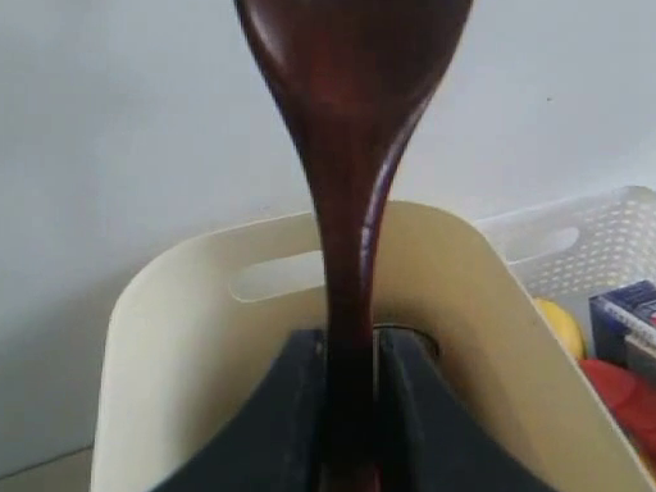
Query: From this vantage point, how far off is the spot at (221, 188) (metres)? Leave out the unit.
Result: 0.305
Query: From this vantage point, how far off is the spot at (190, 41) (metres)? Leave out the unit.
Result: 0.253
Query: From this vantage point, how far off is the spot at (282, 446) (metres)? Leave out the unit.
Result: 0.079
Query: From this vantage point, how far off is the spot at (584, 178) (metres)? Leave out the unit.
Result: 0.393
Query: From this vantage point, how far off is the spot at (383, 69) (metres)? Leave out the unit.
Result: 0.092
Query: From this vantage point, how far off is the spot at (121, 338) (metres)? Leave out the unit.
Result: 0.274
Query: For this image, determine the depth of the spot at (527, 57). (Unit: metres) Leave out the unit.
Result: 0.314
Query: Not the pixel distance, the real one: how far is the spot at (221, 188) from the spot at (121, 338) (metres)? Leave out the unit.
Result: 0.082
